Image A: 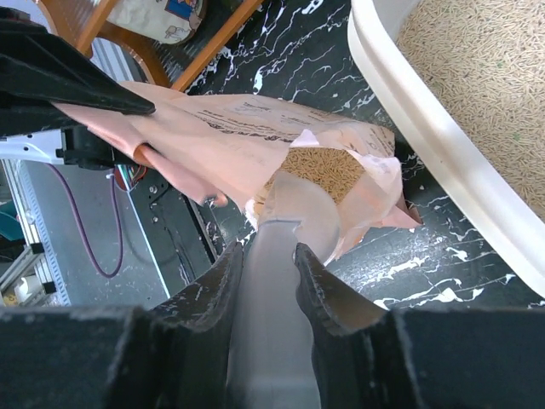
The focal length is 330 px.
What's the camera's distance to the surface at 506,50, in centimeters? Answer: 30.7 centimeters
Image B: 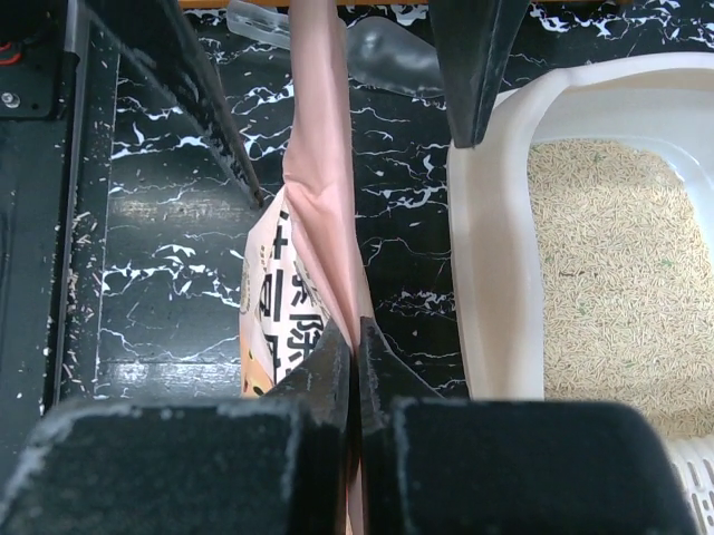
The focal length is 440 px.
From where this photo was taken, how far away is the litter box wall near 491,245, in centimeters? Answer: 29.8 centimeters
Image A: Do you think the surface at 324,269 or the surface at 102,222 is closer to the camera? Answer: the surface at 324,269
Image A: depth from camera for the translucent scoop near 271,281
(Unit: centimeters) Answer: 12.0 centimeters
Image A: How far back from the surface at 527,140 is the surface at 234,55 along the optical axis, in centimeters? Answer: 18.8 centimeters
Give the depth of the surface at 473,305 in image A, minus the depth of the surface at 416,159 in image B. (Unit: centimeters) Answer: -7.2 centimeters
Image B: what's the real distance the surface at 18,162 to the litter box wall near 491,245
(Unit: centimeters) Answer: 43.7 centimeters
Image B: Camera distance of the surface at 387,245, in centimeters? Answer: 41.3 centimeters
